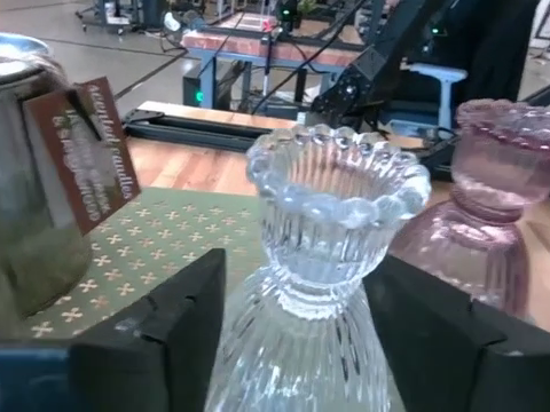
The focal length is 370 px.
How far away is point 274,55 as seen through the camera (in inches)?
56.13

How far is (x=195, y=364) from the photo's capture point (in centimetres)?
7.5

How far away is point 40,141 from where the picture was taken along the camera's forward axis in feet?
0.37

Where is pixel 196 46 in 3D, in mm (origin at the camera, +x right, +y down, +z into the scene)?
(-318, -646, 1493)

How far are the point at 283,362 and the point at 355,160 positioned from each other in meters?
0.06

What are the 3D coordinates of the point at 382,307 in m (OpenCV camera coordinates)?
(0.027, 0.025, 0.093)

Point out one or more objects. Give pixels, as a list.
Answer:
- pink glass holder (513,172)
- clear glass holder (335,218)

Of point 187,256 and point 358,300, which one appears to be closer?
point 358,300

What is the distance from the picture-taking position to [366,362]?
106 millimetres

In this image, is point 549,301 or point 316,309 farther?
point 549,301

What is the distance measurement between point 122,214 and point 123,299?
0.06 metres

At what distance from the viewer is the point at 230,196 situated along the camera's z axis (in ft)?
0.73

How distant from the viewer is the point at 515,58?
163.0 cm

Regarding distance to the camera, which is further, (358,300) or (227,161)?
(227,161)

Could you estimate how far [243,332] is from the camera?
0.11 m

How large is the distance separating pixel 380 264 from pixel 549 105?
0.65 meters

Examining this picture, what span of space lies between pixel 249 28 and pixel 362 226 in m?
1.55

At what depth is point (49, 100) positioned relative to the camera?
110 millimetres
